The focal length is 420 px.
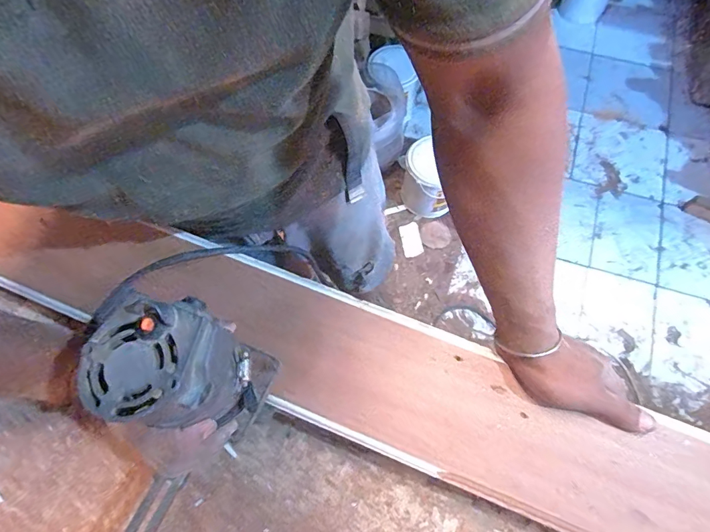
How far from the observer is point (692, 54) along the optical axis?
4.862 feet

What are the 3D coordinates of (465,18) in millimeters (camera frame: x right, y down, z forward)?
(55, -122, 198)

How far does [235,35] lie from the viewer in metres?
0.20

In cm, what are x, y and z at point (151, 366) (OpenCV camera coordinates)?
(-12.3, 6.0, 26.8)

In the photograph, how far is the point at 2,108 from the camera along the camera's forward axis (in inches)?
7.84

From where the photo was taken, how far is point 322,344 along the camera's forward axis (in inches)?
17.14

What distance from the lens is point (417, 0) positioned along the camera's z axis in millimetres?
197

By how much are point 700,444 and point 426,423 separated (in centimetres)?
25.0

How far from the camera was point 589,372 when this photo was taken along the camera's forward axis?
1.219 feet

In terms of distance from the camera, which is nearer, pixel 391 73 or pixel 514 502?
pixel 514 502

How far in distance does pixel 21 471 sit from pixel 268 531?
27.4 centimetres

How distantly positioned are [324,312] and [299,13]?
0.30 meters

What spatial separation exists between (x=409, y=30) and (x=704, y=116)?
5.634 ft

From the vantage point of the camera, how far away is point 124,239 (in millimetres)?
487

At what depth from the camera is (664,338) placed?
1226 mm

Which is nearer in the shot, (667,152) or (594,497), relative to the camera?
(594,497)

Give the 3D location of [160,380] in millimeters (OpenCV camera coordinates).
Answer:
(-116, 68, 265)

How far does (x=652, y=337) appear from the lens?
1.24m

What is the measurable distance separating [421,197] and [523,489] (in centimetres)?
107.4

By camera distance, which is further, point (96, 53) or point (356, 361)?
point (356, 361)

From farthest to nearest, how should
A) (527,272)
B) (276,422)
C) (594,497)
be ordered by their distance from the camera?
(276,422), (594,497), (527,272)

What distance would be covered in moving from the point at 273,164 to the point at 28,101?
18.5 cm

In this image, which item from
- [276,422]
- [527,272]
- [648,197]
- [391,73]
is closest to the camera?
[527,272]
